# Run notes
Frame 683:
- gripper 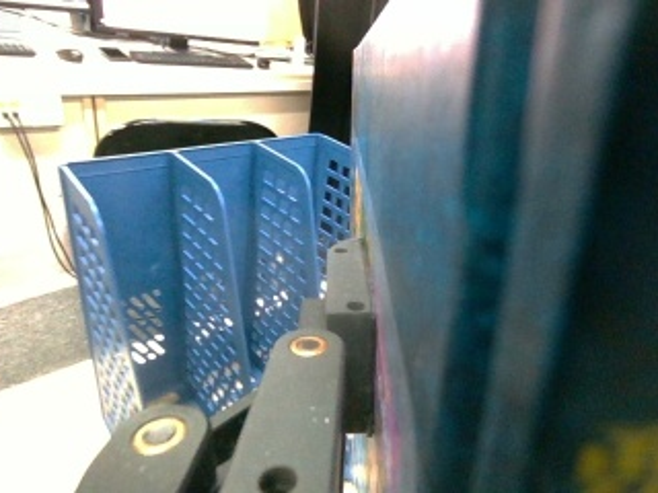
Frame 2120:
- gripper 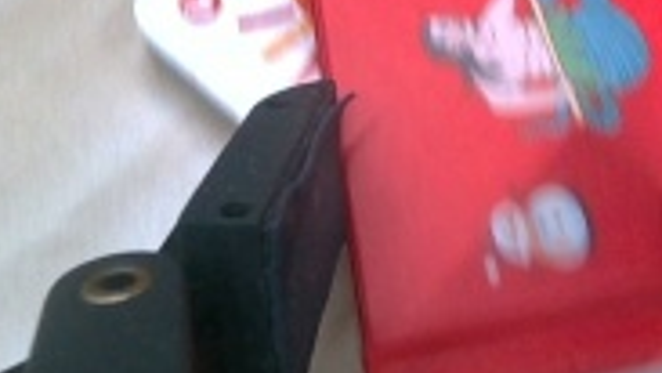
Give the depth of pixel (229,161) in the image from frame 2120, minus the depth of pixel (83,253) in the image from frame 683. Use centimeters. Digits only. -25.7
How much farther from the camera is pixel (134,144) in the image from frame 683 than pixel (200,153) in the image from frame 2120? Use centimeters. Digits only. 88.9
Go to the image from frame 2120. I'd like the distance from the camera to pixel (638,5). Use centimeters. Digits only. 11.1
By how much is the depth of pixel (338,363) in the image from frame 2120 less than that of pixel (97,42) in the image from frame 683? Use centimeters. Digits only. 164.5
